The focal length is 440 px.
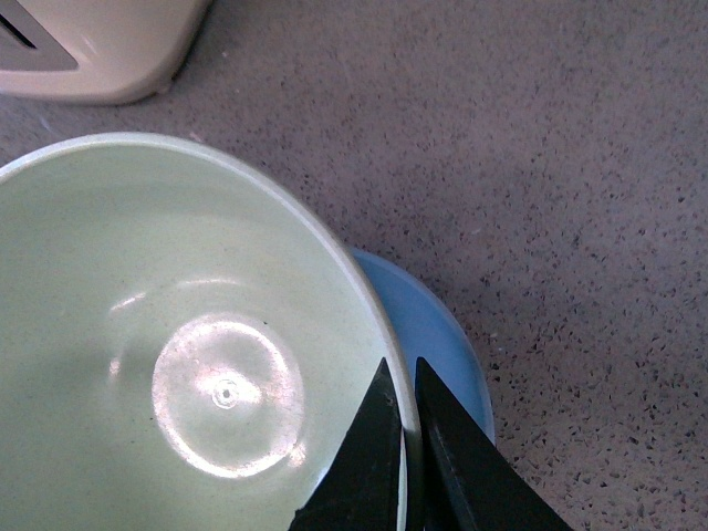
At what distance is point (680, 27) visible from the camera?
23.1 cm

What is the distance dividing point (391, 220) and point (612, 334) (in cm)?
11.3

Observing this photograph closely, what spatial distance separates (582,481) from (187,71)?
1.012ft

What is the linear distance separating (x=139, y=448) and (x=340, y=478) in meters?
0.105

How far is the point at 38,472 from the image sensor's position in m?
0.129

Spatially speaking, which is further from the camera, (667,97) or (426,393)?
(667,97)

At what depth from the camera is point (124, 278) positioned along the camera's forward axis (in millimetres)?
135

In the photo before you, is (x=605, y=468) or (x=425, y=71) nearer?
(x=605, y=468)

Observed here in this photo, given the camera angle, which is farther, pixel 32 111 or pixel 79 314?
pixel 32 111

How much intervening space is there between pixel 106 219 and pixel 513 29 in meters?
0.239

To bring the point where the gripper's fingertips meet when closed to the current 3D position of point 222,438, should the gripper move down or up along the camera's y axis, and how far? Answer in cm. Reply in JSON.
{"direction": "down", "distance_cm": 3.1}

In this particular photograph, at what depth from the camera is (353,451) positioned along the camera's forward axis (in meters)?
0.070

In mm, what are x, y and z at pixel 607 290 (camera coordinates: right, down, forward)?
(113, 9, 196)

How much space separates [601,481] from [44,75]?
1.105 ft

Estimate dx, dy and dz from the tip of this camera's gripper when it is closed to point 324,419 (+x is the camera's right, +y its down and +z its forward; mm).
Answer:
(-17, 22, 31)

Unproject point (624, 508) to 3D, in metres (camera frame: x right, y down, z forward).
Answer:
(0.105, 0.093, 0.170)

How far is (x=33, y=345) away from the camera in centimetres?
13.0

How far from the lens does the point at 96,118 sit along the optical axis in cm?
27.9

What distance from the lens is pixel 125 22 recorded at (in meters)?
0.231

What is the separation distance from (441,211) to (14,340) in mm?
178

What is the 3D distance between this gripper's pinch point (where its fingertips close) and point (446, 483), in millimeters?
35

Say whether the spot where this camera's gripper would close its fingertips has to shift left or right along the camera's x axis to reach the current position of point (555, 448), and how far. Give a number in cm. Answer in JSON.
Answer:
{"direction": "right", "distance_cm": 7.5}

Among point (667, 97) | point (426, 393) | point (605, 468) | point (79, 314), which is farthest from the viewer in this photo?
point (667, 97)

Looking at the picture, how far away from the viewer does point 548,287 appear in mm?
200

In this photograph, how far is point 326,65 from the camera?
263mm

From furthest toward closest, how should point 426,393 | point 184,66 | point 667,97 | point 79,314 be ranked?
1. point 184,66
2. point 667,97
3. point 79,314
4. point 426,393

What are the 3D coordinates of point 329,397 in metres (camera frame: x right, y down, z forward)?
(-0.007, 0.038, 0.130)
